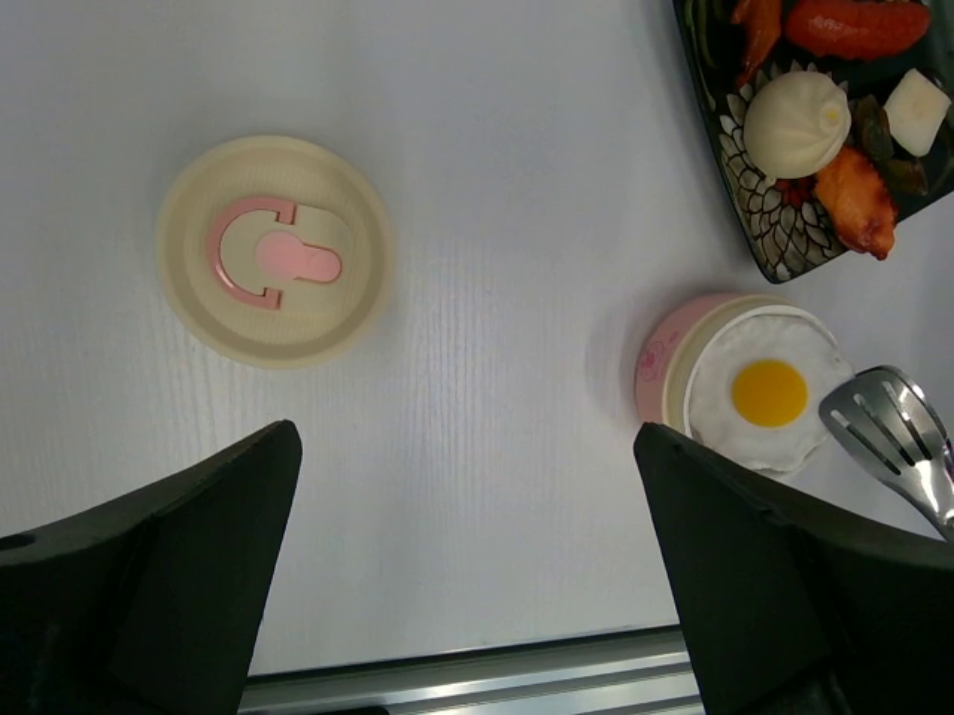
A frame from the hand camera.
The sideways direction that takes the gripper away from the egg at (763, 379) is left.
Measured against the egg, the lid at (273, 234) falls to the left in the image.
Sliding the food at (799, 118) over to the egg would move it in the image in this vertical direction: down.
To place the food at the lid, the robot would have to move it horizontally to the left in the image.
